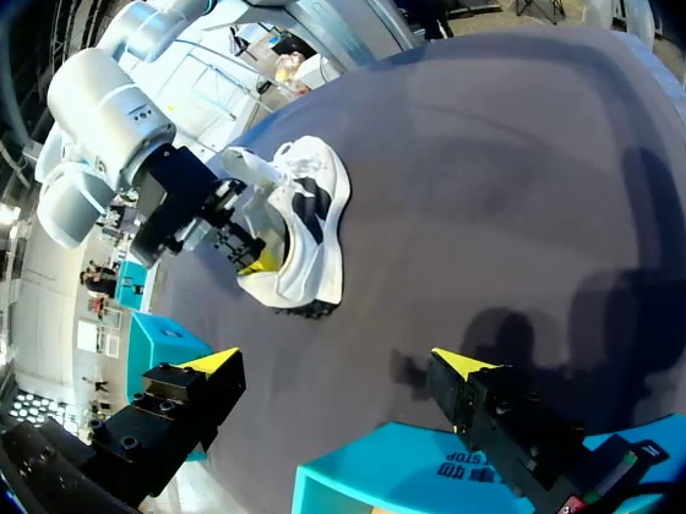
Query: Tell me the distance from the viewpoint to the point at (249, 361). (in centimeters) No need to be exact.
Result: 40 cm
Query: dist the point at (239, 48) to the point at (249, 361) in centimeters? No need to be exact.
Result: 334 cm
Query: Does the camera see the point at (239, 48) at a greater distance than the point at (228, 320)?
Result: yes
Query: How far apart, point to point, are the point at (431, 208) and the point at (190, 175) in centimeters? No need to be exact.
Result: 27 cm
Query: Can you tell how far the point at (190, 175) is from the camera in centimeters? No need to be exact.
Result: 21 cm
